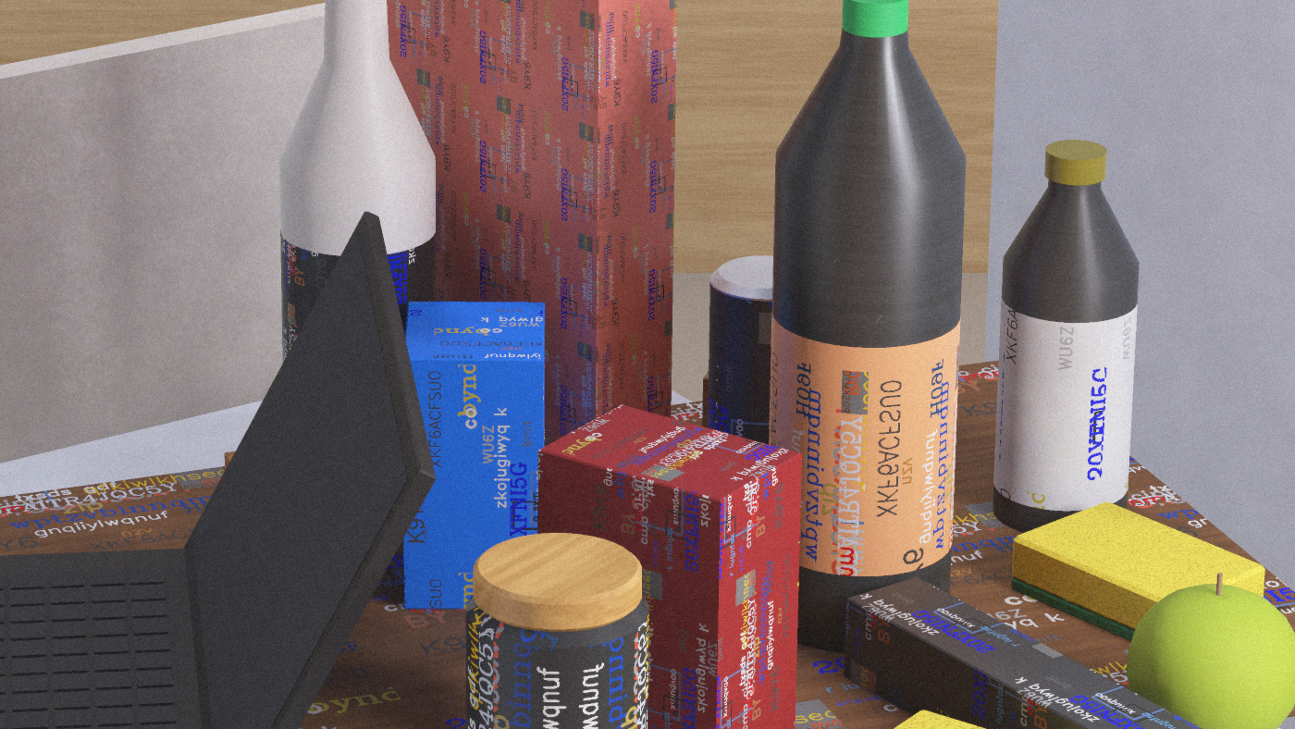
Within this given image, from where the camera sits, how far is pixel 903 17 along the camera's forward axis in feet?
7.44

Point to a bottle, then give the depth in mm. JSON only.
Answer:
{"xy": [868, 321], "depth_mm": 2285}

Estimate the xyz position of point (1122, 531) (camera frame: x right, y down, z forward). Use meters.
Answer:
(0.230, 0.081, 2.414)

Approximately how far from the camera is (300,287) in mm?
2424

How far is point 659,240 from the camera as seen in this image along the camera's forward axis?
243.6cm

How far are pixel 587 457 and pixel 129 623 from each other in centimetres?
29.5

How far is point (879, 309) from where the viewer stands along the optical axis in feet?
7.49

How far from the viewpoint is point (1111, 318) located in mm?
2437

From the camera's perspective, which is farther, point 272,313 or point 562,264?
point 272,313

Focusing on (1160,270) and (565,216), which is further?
(1160,270)

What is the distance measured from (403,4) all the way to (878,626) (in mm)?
408

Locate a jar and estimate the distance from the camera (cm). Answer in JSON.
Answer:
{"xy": [557, 636], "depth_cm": 204.0}

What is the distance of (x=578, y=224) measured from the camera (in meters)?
2.41

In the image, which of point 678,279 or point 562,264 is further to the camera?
point 678,279

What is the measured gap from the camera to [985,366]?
2.69 meters

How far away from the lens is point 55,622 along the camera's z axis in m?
2.34

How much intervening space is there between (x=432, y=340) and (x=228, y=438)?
0.26m

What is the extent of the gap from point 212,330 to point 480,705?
73.9cm

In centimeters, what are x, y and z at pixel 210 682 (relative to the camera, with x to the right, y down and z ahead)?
(-19.8, 14.4, 225.8)
